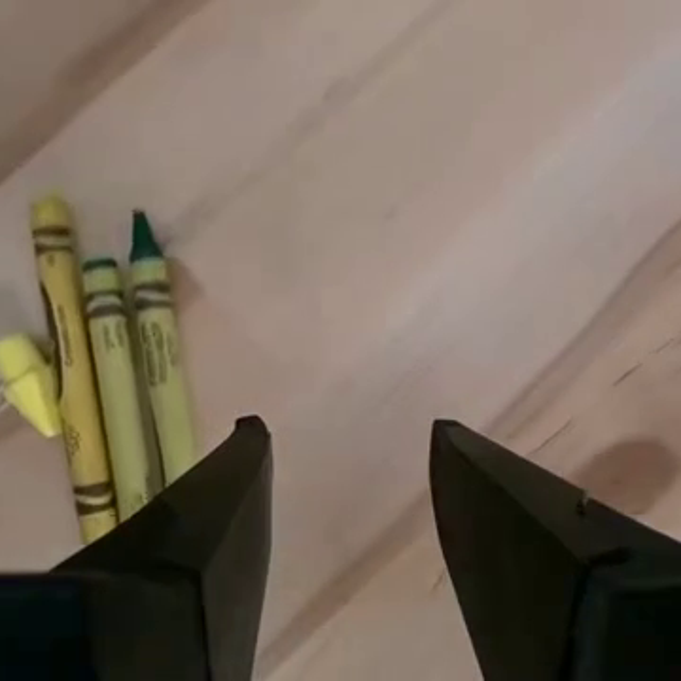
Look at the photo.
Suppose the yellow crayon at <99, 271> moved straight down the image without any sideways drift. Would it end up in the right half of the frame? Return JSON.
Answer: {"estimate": "no"}
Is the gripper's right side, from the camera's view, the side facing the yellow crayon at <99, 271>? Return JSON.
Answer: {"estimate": "no"}
